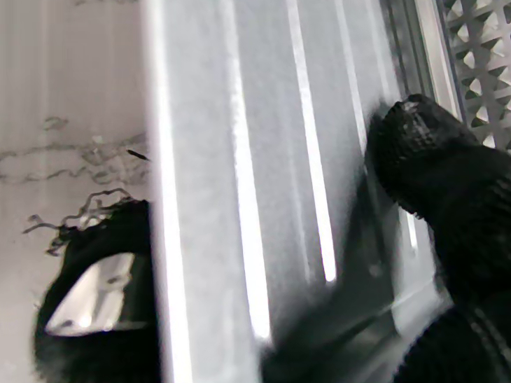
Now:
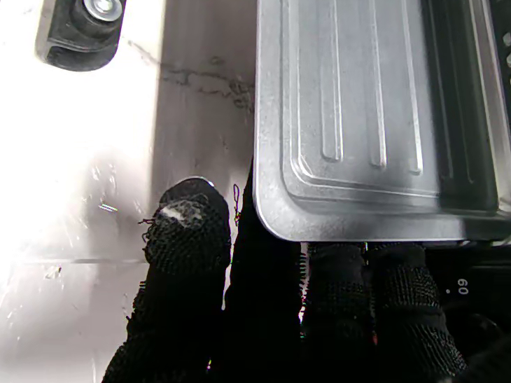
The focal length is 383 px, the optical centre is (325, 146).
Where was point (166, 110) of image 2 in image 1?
out of view
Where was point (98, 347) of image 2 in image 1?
out of view
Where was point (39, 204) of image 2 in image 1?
out of view
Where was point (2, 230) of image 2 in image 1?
out of view
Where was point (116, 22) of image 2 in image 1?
out of view
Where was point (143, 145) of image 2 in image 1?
out of view
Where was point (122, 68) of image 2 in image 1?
out of view
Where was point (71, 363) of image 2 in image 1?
out of view
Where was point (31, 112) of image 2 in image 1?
out of view
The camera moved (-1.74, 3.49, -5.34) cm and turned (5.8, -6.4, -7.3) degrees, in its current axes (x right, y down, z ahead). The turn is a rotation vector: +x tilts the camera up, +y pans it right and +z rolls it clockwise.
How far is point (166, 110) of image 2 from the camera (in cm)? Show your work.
Match in image 1: out of view, so can't triangulate
Depth ≈ 15.4 cm
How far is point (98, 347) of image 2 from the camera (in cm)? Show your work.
Match in image 1: out of view, so can't triangulate
Depth ≈ 12.1 cm
